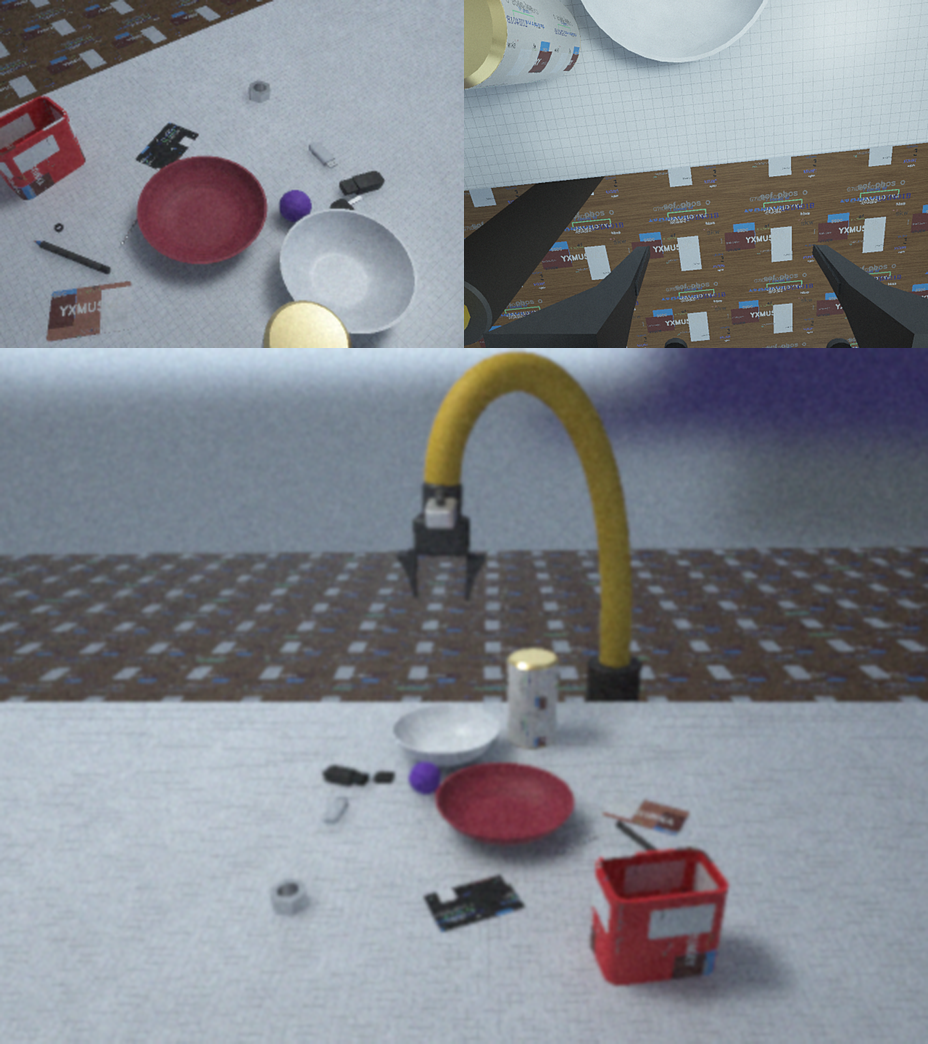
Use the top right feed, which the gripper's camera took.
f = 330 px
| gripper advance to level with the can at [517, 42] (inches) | 2.1 |
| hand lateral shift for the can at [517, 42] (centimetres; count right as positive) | -10.9 |
